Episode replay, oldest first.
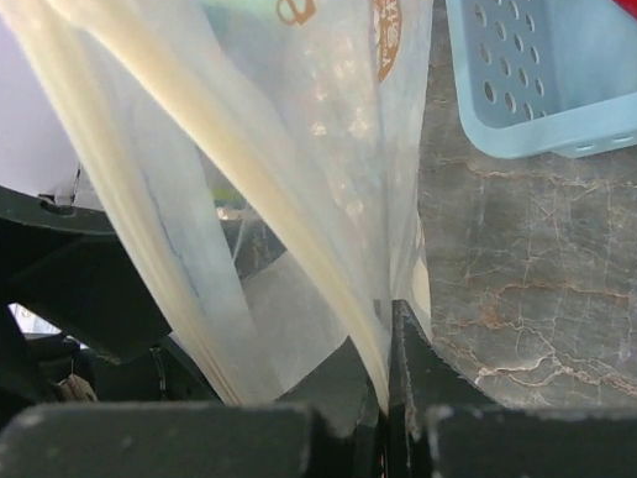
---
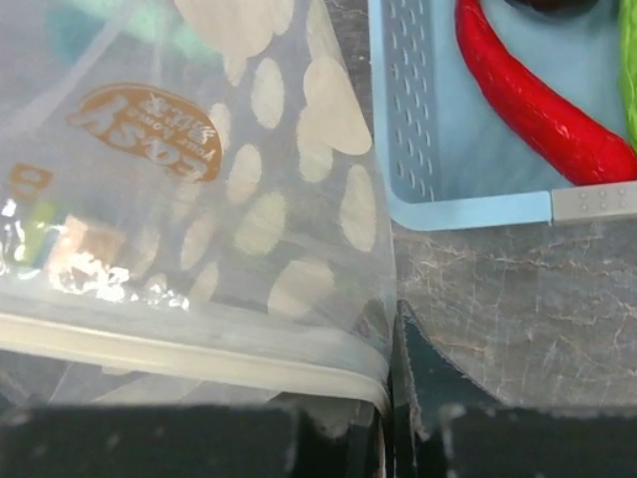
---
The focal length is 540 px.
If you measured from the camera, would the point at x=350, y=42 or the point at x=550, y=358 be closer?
The point at x=550, y=358.
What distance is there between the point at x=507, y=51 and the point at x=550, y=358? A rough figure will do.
15 cm.
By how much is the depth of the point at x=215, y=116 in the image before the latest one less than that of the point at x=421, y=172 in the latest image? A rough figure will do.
12 cm.
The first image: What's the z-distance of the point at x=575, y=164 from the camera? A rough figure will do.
23 cm.
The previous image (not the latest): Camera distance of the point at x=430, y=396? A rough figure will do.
8 cm.
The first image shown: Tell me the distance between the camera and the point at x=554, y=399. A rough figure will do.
23 cm.
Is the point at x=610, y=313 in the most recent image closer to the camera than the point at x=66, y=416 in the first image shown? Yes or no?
No.
